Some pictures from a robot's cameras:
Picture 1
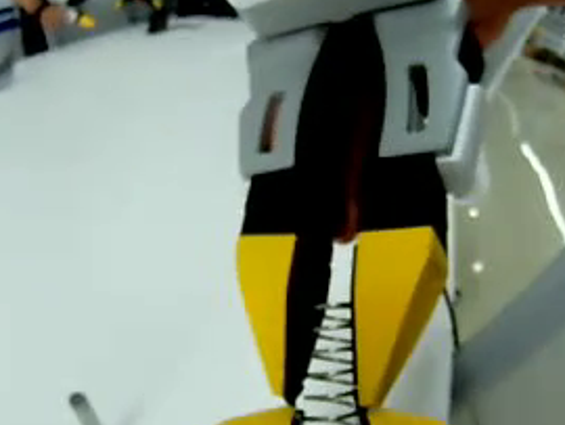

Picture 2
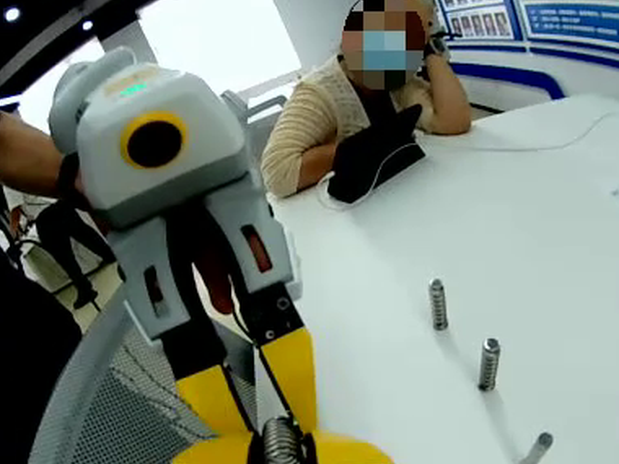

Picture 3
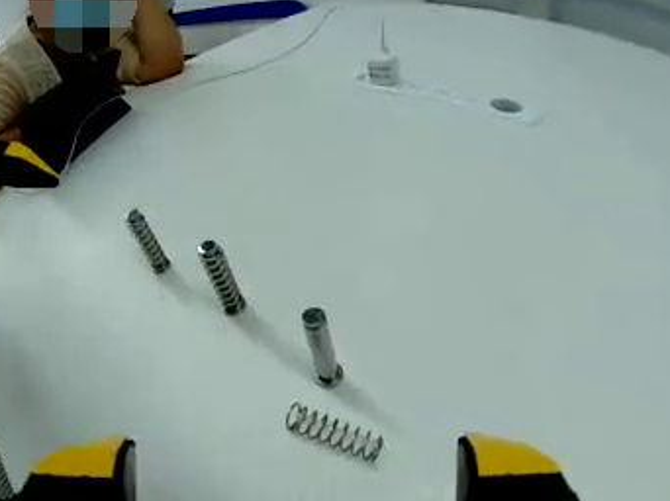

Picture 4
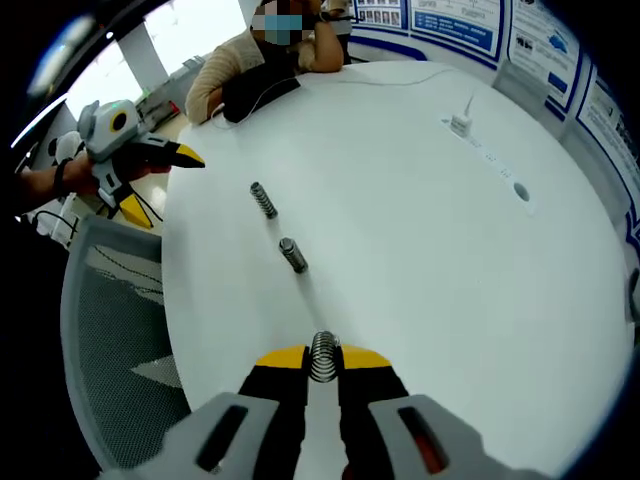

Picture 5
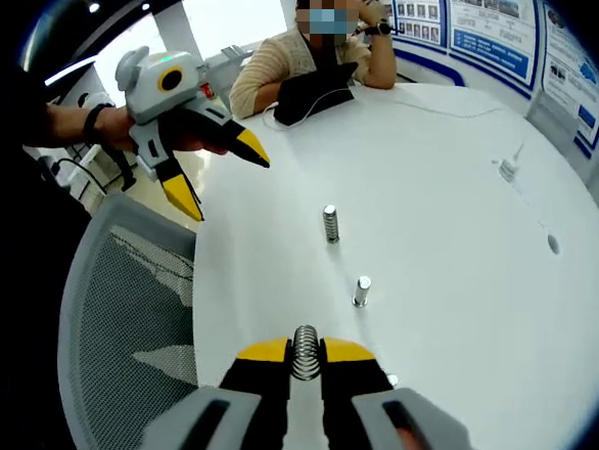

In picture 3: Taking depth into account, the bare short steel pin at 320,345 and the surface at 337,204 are seventeen centimetres apart.
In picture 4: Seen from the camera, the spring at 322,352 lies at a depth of eleven centimetres.
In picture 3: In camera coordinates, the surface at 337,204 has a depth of thirty-five centimetres.
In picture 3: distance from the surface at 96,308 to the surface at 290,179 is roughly twenty-one centimetres
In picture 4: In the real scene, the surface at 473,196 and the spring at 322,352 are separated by twenty-nine centimetres, point to point.
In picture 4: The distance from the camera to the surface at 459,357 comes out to sixteen centimetres.
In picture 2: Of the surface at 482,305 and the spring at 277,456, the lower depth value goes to the spring at 277,456.
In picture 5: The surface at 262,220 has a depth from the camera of thirty-one centimetres.
